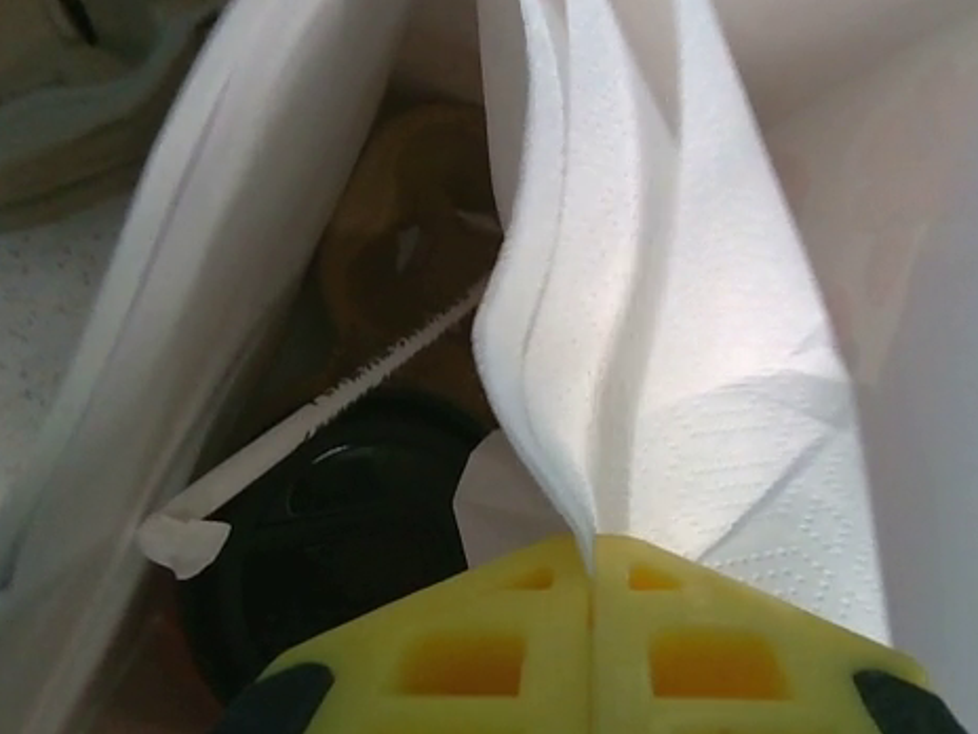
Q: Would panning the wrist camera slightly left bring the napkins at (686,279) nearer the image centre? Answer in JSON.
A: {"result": "no"}
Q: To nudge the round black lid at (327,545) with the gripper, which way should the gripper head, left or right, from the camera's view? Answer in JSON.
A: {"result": "left"}
